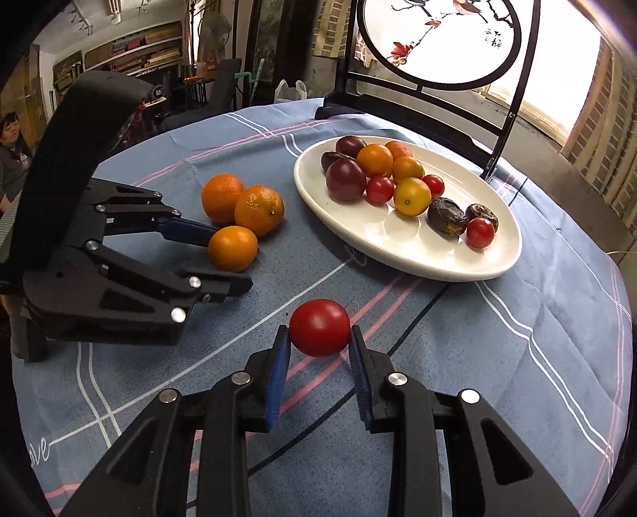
Judging from the image, how far is the white plate at 403,243 from the yellow fruit at 412,194? Use a full sentence.
The white plate at 403,243 and the yellow fruit at 412,194 sit about 4.7 cm from each other.

Compared to 5 cm, is the red tomato at 319,325 wider? Answer yes or no.
no

If I'm looking through this camera, how far away is the yellow fruit at 412,194? Use a full sentence.
Along the camera's viewing axis, the yellow fruit at 412,194 is 20.7 cm out.

